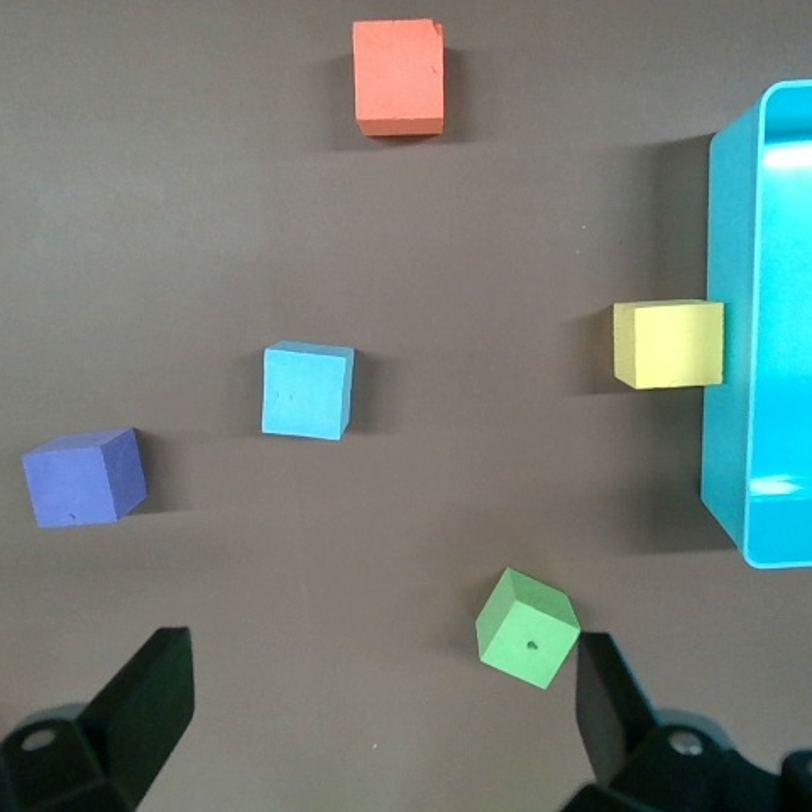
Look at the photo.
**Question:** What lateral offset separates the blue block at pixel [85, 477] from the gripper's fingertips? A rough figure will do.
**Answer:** Close to 0.25 meters left.

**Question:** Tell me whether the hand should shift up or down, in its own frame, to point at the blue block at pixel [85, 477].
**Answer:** Move down.

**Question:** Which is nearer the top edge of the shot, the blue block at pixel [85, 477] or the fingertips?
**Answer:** The blue block at pixel [85, 477] is nearer the top of the shot than the fingertips.

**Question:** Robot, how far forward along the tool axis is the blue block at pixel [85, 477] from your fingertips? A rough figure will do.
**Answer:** 0.33 meters forward.

